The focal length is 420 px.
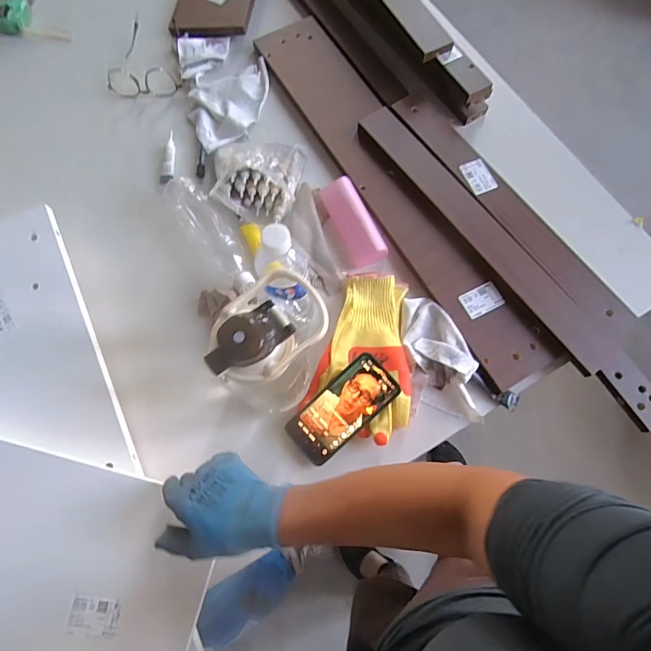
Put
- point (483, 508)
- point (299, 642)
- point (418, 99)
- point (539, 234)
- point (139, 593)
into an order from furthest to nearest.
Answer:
point (299, 642) > point (418, 99) > point (539, 234) > point (139, 593) > point (483, 508)

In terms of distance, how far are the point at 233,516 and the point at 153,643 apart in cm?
20.3

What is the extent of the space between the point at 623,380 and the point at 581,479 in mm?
956

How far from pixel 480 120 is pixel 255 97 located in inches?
16.67

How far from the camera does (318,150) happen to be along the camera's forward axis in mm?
746

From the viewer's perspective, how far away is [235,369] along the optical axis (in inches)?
16.13

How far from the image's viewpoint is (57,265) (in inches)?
25.48

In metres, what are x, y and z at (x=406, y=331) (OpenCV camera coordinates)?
(0.124, 0.009, 0.635)

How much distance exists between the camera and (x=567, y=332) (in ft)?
2.011

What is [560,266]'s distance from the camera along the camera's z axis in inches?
24.89

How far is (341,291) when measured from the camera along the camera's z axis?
0.667 meters

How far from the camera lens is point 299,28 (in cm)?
83.9

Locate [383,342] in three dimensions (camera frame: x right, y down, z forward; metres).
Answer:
(0.086, 0.025, 0.612)

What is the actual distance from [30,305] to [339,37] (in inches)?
29.61

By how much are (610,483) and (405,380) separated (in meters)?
1.213

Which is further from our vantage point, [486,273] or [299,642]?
[299,642]

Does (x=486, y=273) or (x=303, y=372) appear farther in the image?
(x=486, y=273)

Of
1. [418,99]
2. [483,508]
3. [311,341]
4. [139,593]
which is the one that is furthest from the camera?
[418,99]

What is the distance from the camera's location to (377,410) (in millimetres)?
570

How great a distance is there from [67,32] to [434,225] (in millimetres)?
877

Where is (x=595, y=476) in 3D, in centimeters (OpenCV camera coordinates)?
(89.2, 49.9, 137.1)

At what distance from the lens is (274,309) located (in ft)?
1.398

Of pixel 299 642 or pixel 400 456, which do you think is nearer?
pixel 400 456
